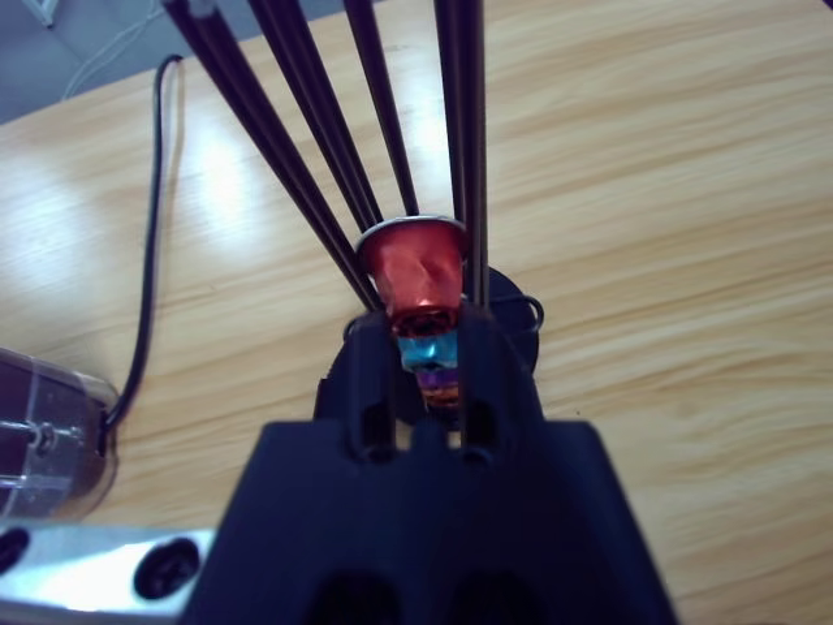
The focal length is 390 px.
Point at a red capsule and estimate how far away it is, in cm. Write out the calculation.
Position in the image: (411, 254)
Edge pixels: (411, 216), (411, 336)
Size in pixels = 336 − 216 = 120 px
Actual size ≈ 3.4 cm
Depth = focal length × actual size ÷ size in pixels = 390 × 3.4 ÷ 120 = 11.1 cm
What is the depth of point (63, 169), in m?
0.344
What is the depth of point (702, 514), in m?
0.191
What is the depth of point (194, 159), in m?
0.324
